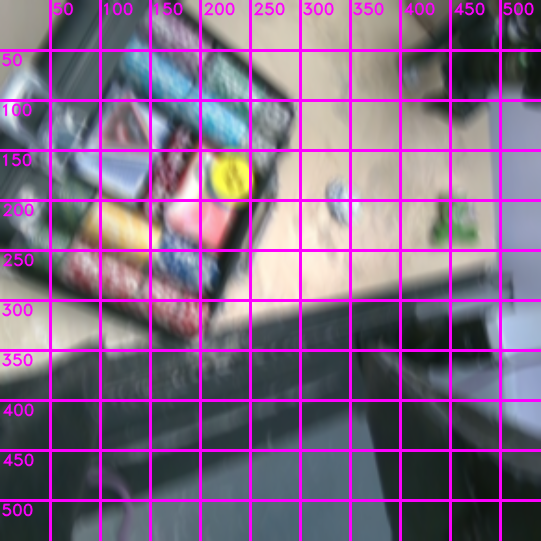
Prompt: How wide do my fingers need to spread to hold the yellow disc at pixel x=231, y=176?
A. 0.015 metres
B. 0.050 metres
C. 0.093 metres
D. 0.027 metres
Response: B

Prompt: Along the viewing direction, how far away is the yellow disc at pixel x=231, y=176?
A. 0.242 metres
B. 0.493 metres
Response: B

